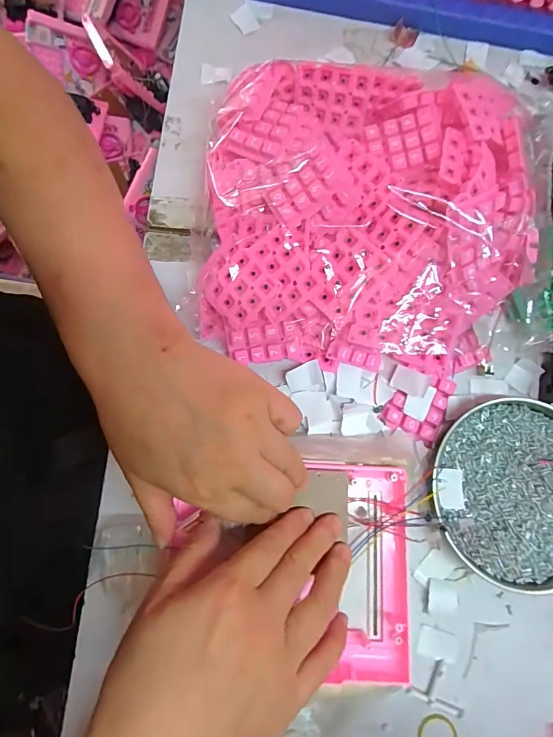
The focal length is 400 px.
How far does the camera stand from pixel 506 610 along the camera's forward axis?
0.321 meters

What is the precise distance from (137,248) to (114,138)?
0.609 metres

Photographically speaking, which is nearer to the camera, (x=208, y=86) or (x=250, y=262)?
(x=250, y=262)

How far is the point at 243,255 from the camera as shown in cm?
30.0

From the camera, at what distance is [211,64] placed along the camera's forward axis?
0.377 metres

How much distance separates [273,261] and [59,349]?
0.212m

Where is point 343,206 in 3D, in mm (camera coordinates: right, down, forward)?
(48, -118, 284)

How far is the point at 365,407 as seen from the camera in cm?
33.3

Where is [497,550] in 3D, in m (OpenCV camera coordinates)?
(0.163, 0.133, 0.306)

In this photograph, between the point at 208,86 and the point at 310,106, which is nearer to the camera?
the point at 310,106

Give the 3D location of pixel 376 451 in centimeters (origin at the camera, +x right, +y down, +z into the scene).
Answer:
(7.5, 6.1, 30.5)

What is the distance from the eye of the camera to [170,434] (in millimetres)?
211

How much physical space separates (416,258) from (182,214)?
0.202m

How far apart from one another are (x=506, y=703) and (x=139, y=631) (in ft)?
0.922

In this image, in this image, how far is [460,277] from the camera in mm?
292

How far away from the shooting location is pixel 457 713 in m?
0.307

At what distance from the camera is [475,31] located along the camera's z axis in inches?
14.90

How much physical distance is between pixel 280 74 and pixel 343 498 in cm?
32.6

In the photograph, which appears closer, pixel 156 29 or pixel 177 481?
pixel 177 481

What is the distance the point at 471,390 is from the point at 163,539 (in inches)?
10.37

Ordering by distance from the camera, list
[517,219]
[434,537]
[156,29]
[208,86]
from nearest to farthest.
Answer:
[517,219] → [434,537] → [208,86] → [156,29]

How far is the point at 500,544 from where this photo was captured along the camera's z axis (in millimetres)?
308

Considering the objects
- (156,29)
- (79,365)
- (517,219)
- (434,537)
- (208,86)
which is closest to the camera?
(79,365)
